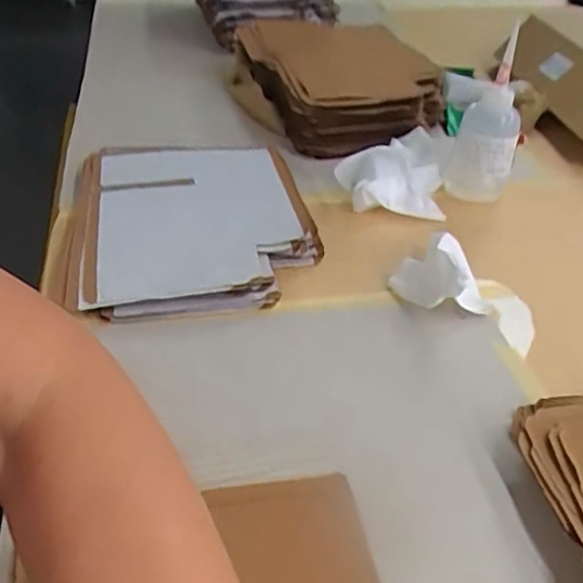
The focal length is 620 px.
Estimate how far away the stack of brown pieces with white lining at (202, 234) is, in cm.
58.2
